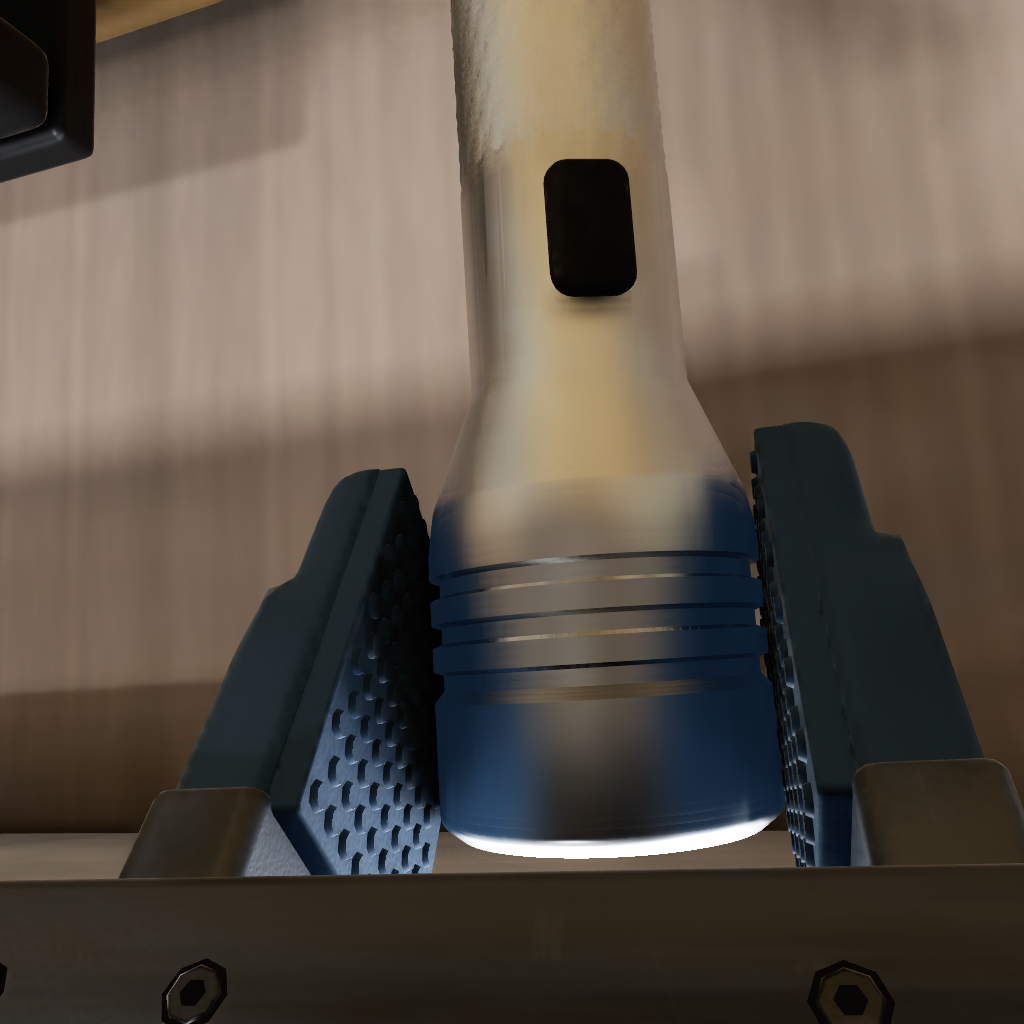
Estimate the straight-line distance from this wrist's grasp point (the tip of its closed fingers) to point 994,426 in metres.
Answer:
0.194

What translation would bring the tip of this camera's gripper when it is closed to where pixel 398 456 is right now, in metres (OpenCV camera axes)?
(-0.052, -0.026, 0.205)

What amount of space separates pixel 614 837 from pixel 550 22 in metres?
0.103

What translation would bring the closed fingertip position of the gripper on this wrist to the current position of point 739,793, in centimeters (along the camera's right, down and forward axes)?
(1.4, 2.5, -2.6)

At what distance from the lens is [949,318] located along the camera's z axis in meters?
0.281

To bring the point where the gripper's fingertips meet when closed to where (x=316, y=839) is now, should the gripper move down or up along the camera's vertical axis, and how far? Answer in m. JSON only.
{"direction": "down", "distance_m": 0.025}

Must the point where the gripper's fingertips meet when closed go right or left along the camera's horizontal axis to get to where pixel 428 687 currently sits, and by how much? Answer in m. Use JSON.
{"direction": "left", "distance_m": 0.023}

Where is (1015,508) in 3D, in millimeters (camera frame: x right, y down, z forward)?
(144, -1, 268)

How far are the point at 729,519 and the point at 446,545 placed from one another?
0.035 meters

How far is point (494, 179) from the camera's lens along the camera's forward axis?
12.4cm

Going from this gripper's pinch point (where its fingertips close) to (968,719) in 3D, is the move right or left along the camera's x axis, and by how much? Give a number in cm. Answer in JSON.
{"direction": "right", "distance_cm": 2.6}

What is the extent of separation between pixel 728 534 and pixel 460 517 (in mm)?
32

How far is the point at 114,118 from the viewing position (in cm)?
40.4

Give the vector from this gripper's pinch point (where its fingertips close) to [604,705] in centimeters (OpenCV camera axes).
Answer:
(-0.1, 1.5, -2.9)

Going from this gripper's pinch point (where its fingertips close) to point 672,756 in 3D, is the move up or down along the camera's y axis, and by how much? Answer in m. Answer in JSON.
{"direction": "down", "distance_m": 0.021}

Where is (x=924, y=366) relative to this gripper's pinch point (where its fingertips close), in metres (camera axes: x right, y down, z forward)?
(0.113, -0.050, 0.150)

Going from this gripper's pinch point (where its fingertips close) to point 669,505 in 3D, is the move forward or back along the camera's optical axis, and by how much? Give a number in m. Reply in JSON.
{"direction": "back", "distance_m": 0.024}

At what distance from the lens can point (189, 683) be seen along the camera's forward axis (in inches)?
13.82

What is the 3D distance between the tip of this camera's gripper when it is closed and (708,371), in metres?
0.187

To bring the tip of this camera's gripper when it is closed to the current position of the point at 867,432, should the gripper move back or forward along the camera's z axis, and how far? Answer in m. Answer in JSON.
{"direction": "forward", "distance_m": 0.153}
